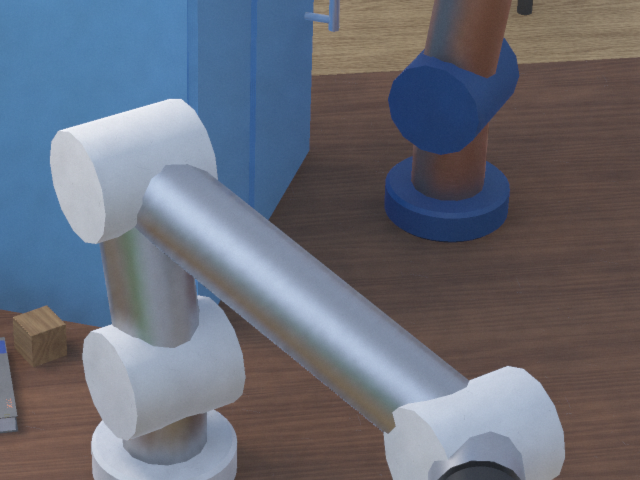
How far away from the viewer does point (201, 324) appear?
74.53 inches

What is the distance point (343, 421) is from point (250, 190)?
29.9cm

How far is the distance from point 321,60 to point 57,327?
1.979m

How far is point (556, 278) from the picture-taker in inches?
88.16

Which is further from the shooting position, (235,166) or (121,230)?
(235,166)

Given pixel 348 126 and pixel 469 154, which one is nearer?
pixel 469 154

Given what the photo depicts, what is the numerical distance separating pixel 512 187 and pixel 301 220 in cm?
23.0

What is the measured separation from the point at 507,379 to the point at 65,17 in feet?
1.714

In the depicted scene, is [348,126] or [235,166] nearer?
[235,166]

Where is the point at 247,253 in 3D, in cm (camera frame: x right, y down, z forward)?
(-5.6, 1.0, 178.3)

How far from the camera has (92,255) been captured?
6.914 feet

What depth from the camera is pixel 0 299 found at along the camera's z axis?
2163 mm

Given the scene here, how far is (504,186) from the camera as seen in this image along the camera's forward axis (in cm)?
231.2

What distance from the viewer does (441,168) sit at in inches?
89.27

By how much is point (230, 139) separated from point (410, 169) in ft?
0.890

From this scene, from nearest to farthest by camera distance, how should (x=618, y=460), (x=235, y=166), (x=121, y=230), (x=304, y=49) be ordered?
(x=121, y=230) → (x=618, y=460) → (x=235, y=166) → (x=304, y=49)

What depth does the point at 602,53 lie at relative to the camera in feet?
13.328

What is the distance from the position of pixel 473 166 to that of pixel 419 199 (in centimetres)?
6.4

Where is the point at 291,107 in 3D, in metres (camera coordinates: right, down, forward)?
(-0.029, -0.134, 2.315)

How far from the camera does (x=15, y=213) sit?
2104mm

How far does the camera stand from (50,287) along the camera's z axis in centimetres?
214.0

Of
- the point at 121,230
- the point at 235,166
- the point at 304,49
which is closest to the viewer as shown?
the point at 121,230

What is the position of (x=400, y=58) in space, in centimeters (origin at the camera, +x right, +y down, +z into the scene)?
(14.1, -31.9, 402.7)
